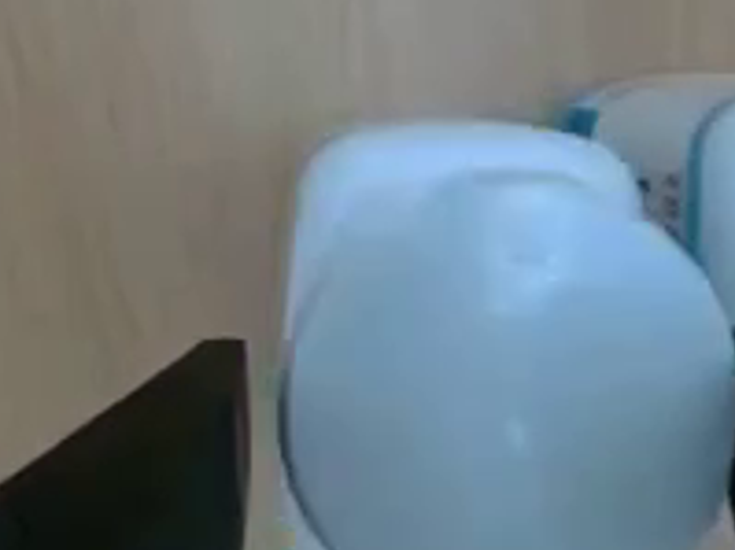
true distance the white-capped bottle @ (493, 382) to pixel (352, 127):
0.091 m
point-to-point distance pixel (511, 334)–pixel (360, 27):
0.094 m
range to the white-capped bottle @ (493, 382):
0.097 m
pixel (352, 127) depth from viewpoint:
0.181 m
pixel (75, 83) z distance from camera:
0.173 m
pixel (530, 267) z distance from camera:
0.097 m
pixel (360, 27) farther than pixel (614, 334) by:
0.082 m
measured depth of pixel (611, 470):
0.098 m
